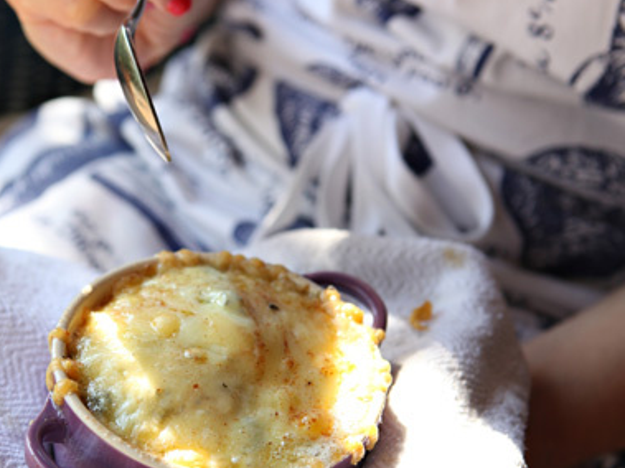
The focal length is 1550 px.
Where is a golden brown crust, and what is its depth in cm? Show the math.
Position in the image: (226, 368)
Endpoints: (51, 335), (385, 394)
Apparent size = √((385 − 51)² + (394 − 335)²) = 339 px
Physical size ≈ 10.9 cm
Depth = focal length × physical size ÷ apparent size = 1550 × 10.9 ÷ 339 = 49.8 cm
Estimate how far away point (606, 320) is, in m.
0.61
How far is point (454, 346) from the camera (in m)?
0.55
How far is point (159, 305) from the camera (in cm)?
51.2
